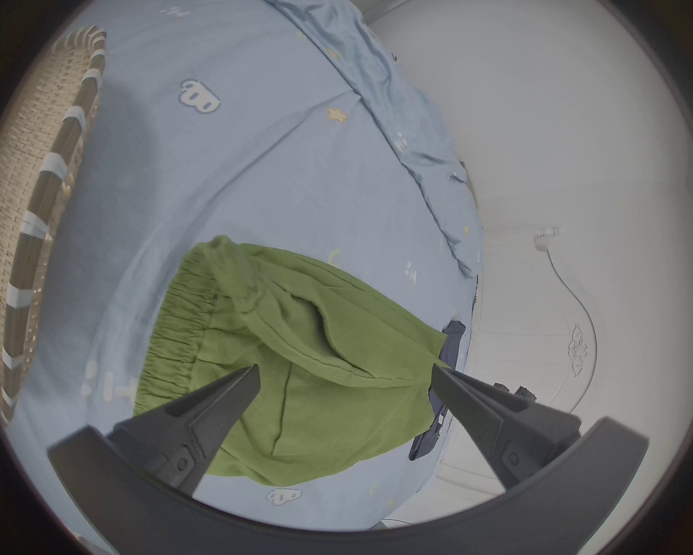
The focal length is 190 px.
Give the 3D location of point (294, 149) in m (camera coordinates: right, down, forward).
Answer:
(-0.058, -0.145, 0.181)

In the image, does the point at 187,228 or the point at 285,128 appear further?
the point at 285,128

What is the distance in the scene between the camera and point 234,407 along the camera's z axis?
63mm

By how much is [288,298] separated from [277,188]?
0.358ft

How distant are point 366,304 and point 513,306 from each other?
0.984 metres

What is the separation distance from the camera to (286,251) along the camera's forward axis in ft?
0.535

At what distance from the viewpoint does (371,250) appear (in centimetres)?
26.8

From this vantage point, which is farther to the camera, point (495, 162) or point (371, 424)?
point (495, 162)

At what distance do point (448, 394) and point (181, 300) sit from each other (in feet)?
0.565

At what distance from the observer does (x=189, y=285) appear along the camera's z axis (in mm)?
108

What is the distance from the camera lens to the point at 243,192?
14.4 centimetres

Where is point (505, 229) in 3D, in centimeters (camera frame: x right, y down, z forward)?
(105.1, -31.6, 98.0)

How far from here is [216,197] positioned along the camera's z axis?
128 mm

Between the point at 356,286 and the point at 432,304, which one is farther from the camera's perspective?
the point at 432,304

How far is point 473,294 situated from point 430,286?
617 millimetres

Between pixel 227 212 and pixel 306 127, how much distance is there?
0.501ft

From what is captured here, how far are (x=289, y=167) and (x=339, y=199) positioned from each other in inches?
2.94

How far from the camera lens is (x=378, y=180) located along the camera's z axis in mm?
292

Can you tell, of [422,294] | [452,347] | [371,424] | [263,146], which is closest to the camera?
[263,146]

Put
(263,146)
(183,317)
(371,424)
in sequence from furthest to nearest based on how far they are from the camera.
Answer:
(371,424)
(263,146)
(183,317)

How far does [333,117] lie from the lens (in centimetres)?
22.3

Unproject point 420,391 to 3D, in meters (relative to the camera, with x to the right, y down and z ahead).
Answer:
(0.161, 0.246, 0.350)

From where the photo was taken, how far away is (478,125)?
0.853m
